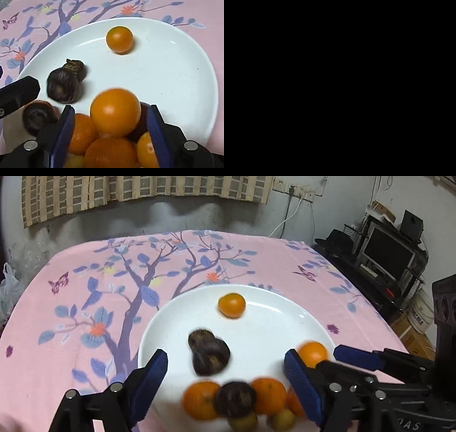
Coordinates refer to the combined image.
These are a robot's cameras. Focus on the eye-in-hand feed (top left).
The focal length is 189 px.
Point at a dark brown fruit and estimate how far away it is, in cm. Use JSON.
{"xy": [63, 87], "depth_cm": 22.3}
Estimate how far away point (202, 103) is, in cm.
16.5
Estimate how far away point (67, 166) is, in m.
0.150
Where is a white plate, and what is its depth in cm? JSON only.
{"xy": [166, 62], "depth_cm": 23.5}
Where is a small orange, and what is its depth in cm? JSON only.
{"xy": [119, 39], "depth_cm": 25.4}
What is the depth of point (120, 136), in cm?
14.1
